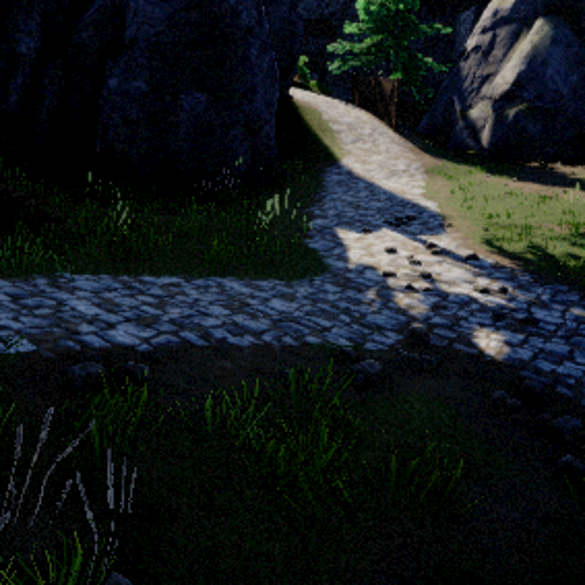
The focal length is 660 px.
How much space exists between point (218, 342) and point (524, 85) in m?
23.8

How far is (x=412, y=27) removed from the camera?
29412mm

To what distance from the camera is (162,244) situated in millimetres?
11595

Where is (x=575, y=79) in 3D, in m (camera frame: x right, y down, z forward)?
(11.32, -8.58, 25.99)

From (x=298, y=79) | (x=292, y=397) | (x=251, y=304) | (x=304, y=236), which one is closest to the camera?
(x=292, y=397)

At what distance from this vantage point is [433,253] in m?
12.8

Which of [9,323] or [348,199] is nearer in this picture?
[9,323]

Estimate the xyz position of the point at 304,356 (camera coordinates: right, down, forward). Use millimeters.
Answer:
(120, 651, 7438)

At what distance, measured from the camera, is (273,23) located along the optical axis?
2185 centimetres

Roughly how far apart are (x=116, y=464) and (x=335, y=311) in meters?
5.12

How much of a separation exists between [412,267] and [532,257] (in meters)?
2.69

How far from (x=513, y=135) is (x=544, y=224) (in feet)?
40.1

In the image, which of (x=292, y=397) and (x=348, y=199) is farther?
(x=348, y=199)

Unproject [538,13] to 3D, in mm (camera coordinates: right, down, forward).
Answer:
(10757, -12220, 27828)

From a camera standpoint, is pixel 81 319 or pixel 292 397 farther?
pixel 81 319

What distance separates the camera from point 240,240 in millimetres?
12860

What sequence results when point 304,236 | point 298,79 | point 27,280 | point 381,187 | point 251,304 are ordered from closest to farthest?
point 27,280
point 251,304
point 304,236
point 381,187
point 298,79

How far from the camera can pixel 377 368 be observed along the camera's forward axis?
7.17m

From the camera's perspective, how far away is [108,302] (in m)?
7.75

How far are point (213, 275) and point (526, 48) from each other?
22.5m

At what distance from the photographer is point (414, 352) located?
8428 millimetres

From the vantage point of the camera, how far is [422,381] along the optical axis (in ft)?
24.6

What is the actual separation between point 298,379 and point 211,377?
3.03ft
